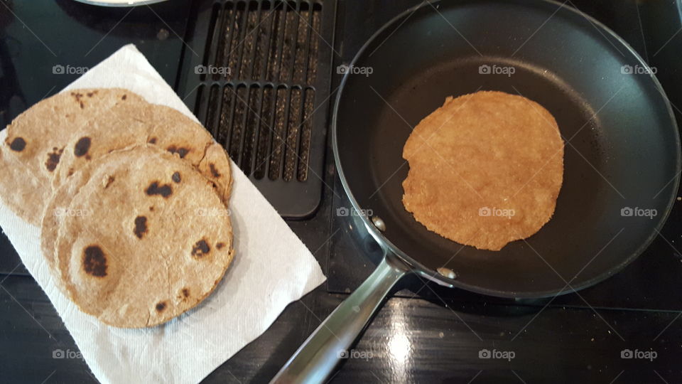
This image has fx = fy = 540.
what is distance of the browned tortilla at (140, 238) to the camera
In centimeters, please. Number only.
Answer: 45.9
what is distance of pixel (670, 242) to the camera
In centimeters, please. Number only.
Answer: 49.0
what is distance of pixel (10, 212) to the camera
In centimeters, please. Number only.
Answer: 48.5
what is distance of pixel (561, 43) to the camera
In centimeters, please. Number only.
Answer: 54.3
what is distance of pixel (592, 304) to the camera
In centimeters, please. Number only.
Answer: 47.0
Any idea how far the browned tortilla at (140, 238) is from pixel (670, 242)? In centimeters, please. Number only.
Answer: 46.7
